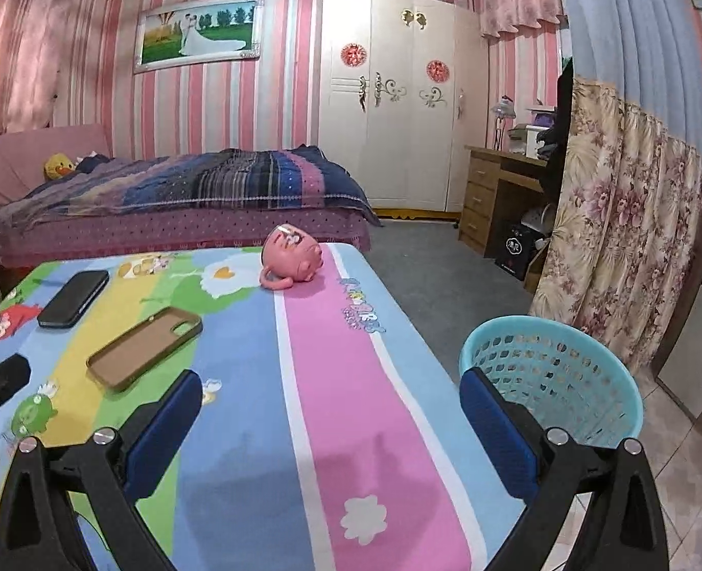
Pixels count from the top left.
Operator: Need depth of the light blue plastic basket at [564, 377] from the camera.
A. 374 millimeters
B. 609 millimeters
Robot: A. 374 millimeters
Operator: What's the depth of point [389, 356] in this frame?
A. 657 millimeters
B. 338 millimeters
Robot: B. 338 millimeters
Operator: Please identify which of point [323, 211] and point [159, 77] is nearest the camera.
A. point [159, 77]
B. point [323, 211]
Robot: B. point [323, 211]
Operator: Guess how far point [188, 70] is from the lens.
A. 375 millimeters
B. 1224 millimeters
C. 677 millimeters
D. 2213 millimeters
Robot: D. 2213 millimeters
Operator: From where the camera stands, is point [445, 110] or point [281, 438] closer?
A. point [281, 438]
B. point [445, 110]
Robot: A. point [281, 438]
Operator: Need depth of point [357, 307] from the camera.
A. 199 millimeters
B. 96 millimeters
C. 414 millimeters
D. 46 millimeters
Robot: C. 414 millimeters
